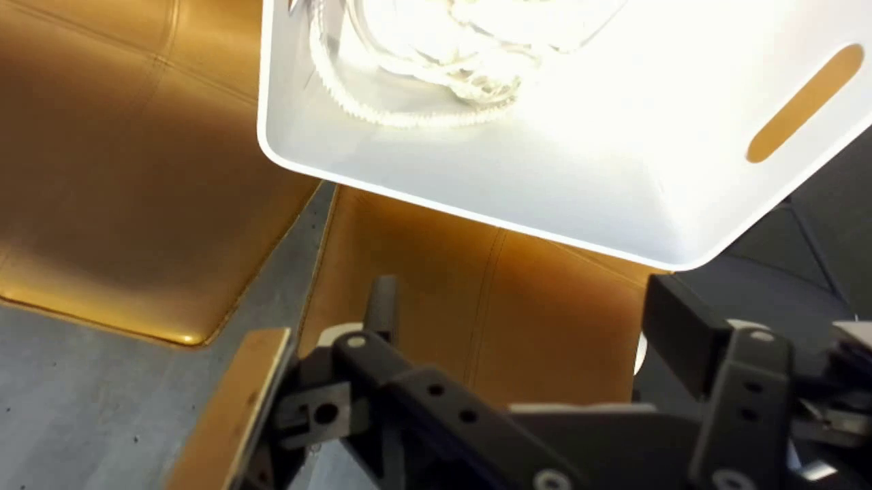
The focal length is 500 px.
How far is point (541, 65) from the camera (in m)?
0.470
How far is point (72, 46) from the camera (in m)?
0.488
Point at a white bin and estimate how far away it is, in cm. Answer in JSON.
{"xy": [613, 172], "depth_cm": 48.3}
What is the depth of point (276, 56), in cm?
33.0
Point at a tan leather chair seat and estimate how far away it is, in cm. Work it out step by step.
Pixel: (522, 305)
Opposite edges: (316, 268), (635, 351)
Size in the image = √((635 - 316)² + (351 - 268)²) = 330 px
Actual size ≈ 36.7 cm
Depth = focal length · actual size / size in the image = 500 · 36.7 / 330 = 55.6 cm
